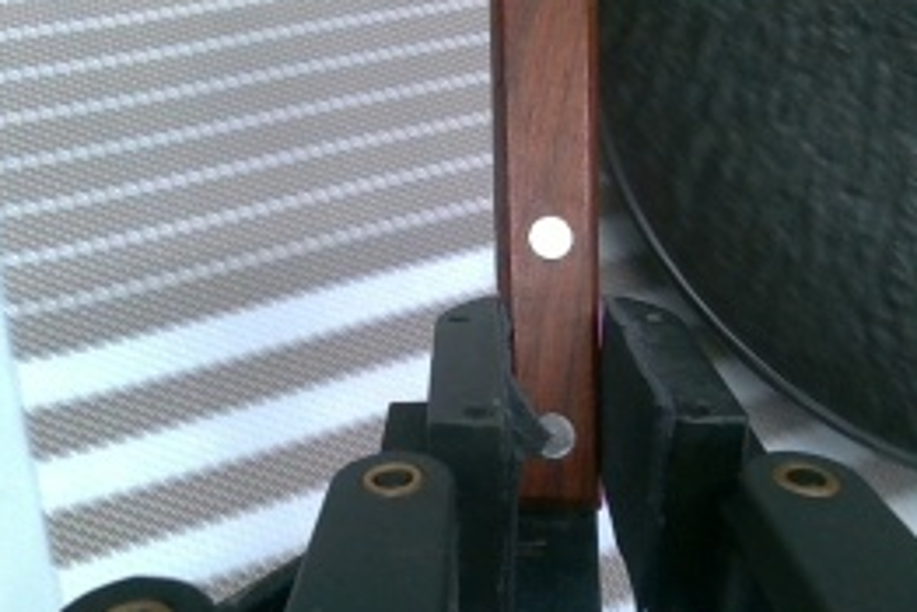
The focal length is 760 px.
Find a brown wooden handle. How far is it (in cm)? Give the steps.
Pixel: (544, 110)
Opposite edges: (497, 221), (591, 219)
Size in the image = sqrt((591 - 497)**2 + (221 - 219)**2) = 94 px
True size ~ 1.2 cm
Depth = focal length * true size / size in the image = 760 * 1.2 / 94 = 9.7 cm
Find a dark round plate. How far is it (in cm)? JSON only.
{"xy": [911, 106], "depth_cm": 21.3}
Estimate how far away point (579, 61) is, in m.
0.096
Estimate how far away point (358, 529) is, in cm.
6.3
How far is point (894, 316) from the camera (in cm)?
18.7
